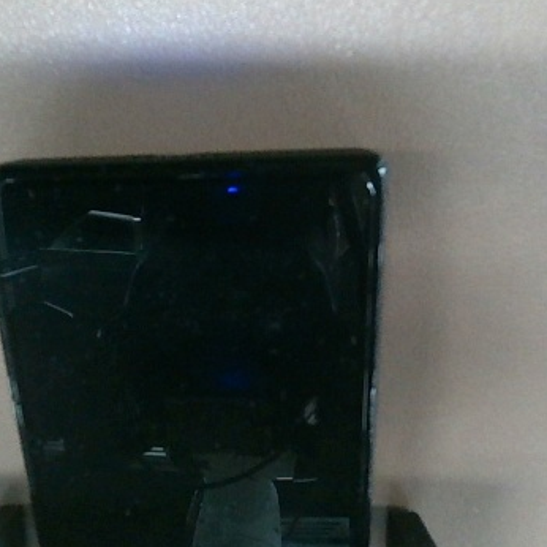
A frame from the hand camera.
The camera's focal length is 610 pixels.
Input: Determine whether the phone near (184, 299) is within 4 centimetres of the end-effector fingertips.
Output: no
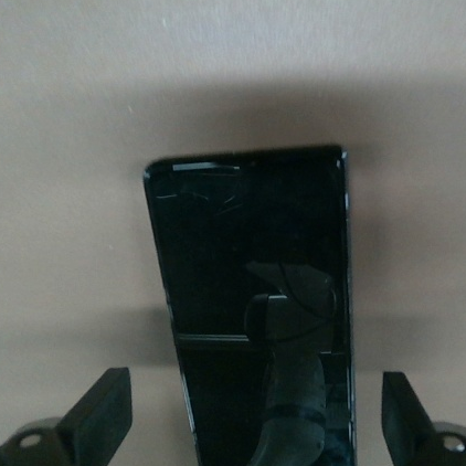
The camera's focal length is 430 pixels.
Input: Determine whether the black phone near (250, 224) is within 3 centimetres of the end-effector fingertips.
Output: no
